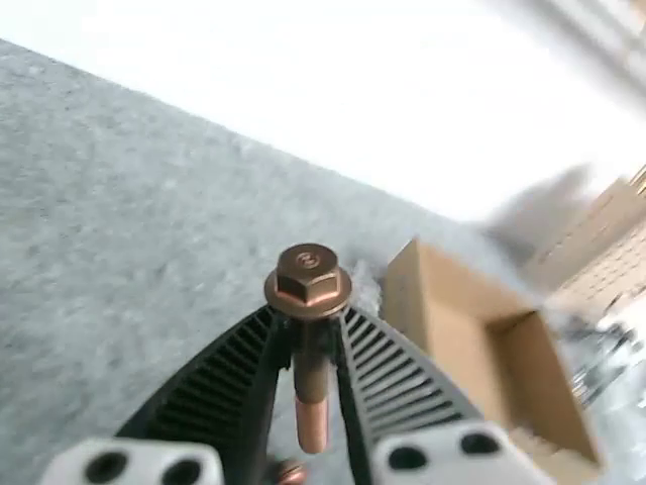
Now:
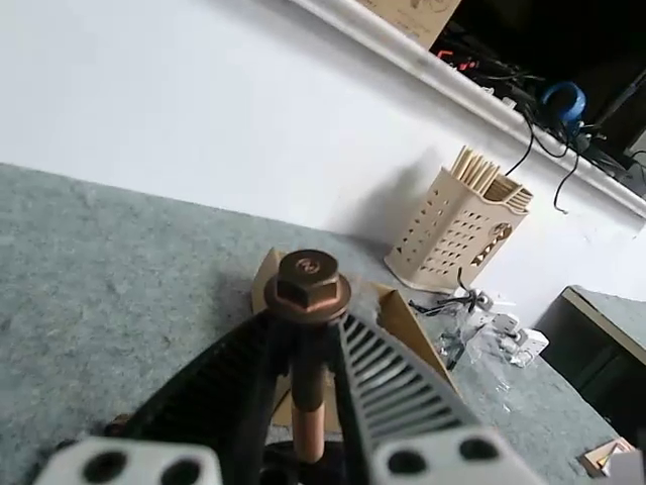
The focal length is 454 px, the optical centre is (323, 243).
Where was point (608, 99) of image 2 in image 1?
out of view
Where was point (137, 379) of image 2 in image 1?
hidden
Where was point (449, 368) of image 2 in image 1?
[582, 410]
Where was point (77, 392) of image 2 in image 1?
hidden
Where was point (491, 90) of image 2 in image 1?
out of view
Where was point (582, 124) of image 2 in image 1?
out of view
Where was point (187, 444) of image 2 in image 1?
on the gripper
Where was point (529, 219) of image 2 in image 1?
out of view
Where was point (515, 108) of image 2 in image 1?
out of view
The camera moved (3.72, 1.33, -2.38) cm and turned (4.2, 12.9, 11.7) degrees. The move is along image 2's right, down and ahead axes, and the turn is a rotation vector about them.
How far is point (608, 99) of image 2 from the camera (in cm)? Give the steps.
Match in image 1: out of view, so can't triangulate
Depth ≈ 105.8 cm
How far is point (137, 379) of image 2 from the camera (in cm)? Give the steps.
Match in image 1: hidden, so can't triangulate
Depth ≈ 28.2 cm
